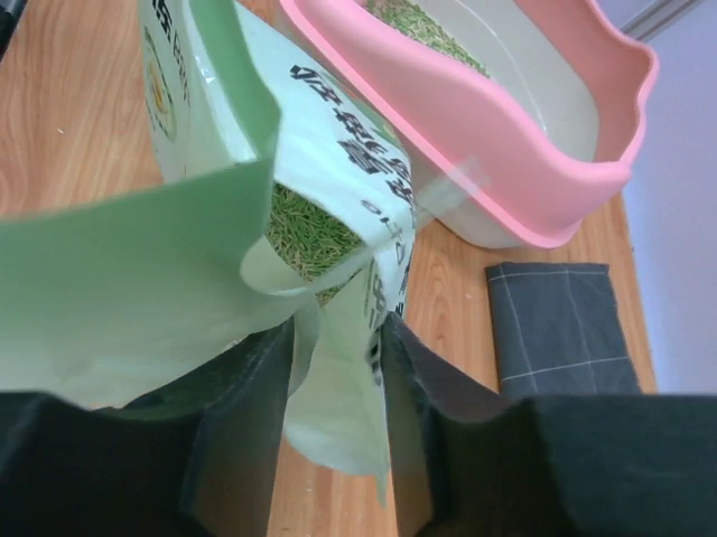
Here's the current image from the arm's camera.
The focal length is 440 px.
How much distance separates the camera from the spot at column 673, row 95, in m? Looks like 0.617 m.
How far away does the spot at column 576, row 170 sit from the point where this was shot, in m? Close to 0.326 m.
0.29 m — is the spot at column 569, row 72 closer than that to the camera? No.
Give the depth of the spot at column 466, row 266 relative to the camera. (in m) 0.444 m from the camera.
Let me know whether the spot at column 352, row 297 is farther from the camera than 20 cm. No.
